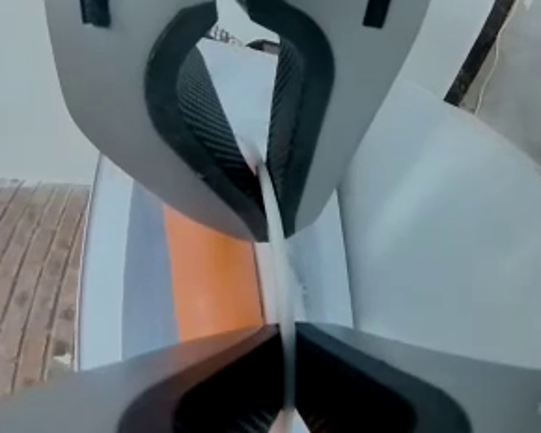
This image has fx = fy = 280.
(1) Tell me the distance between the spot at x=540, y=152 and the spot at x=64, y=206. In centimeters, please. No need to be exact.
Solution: About 134 centimeters.
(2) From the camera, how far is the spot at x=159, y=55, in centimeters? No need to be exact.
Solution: About 7 centimeters.
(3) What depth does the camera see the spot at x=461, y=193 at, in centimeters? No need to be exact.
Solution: About 17 centimeters.
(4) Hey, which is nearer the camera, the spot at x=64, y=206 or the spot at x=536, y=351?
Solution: The spot at x=536, y=351.
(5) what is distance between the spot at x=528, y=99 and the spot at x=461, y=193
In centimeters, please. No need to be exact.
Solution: About 80 centimeters.
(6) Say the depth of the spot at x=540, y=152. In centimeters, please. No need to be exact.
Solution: About 57 centimeters.
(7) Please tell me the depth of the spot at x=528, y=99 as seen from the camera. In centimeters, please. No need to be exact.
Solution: About 59 centimeters.
